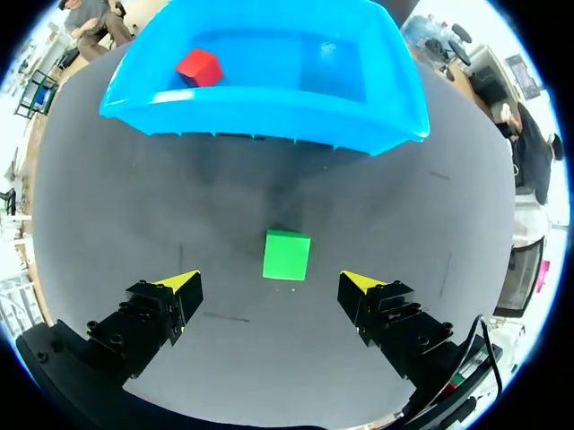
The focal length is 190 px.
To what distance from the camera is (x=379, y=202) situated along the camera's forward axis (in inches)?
6.01

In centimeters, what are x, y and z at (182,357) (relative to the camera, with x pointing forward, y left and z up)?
(14.8, 10.9, -17.3)

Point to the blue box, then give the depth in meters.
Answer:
[268,122], 0.117 meters

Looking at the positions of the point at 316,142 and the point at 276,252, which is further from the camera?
the point at 316,142

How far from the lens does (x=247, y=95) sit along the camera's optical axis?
80mm

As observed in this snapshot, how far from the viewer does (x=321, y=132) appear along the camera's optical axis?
12.4 cm

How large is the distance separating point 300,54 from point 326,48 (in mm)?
33

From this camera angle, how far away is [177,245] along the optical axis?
148 mm

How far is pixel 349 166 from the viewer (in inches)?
5.99

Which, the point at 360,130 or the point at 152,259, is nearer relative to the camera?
the point at 360,130

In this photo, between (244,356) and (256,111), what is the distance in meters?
0.22

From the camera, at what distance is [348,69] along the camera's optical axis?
0.488 ft

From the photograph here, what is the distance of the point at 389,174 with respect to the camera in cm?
15.3

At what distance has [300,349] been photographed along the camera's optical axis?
0.494 feet

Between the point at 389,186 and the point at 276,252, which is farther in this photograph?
the point at 389,186

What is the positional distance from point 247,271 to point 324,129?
0.12 meters

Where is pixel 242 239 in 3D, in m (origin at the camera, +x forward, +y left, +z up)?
(0.150, 0.027, -0.025)

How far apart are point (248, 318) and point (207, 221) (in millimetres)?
94
